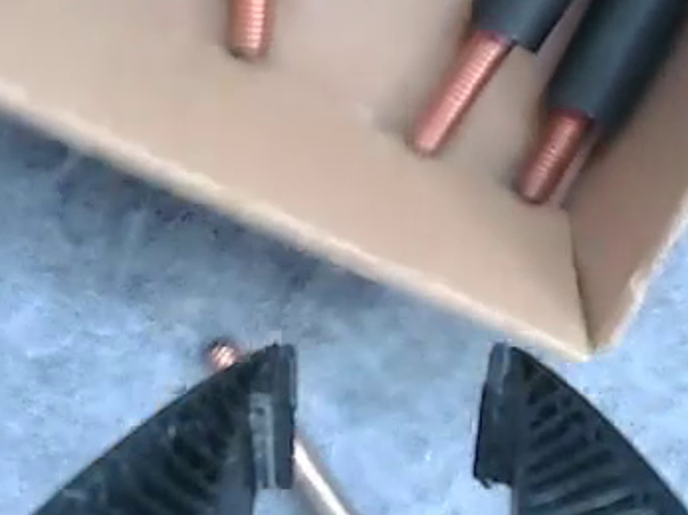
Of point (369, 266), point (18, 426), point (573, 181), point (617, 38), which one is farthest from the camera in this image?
point (18, 426)

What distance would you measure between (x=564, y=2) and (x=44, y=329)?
0.142 meters

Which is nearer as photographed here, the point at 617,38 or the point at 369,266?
the point at 369,266

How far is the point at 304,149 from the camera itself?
173 millimetres

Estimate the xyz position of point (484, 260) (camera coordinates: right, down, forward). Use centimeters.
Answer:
(2.7, 0.1, 17.2)

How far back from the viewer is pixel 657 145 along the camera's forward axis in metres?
0.175

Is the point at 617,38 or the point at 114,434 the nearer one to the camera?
the point at 617,38

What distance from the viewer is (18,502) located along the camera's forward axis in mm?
237

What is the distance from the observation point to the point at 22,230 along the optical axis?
8.34 inches

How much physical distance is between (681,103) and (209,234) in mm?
108

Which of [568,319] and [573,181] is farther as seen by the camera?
[573,181]

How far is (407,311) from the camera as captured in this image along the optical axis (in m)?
0.218

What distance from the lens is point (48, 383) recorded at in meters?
0.225

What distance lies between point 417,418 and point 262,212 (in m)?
0.094

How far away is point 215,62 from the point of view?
0.610 ft

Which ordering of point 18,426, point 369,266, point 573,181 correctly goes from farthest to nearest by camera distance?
point 18,426, point 573,181, point 369,266

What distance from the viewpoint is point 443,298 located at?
16.1 centimetres

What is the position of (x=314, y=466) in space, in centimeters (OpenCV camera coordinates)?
(-0.7, 5.2, 22.7)

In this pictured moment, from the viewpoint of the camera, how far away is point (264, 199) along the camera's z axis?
0.510ft

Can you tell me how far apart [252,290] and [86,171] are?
0.048 metres

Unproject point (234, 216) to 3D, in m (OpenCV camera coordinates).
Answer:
(-0.026, -0.010, 0.211)

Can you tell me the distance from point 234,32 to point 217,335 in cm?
7.5

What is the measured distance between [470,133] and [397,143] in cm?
1.9
